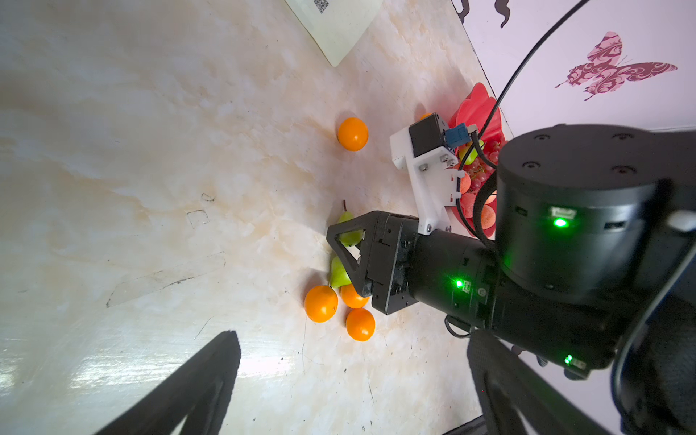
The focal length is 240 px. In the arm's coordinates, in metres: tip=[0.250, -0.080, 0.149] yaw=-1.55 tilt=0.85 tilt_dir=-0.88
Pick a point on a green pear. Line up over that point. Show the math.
Green pear: at (339, 280)
Going straight down, the gripper lands at: (233, 276)
Offset right in the picture ≈ 0.098 m
Offset up in the picture ≈ -0.016 m
Picture right, in the arm's axes = (cos(yaw), sin(yaw)) = (cos(-1.55), sin(-1.55)) = (0.021, -1.000)
Picture up, in the arm's axes = (-sin(yaw), cos(yaw)) = (1.000, 0.021)
Move = offset right × picture right + offset up × picture up = 0.098 × (0.021, -1.000) + (-0.016) × (1.000, 0.021) = (-0.014, -0.098) m
Goal = tip + move = (0.250, -0.080) + (-0.014, -0.098) = (0.236, -0.178) m
Distance to move = √((-0.014)² + (-0.098)²) = 0.099 m
Lined up before the move (within 0.02 m)? 0.099 ≥ 0.02, so no
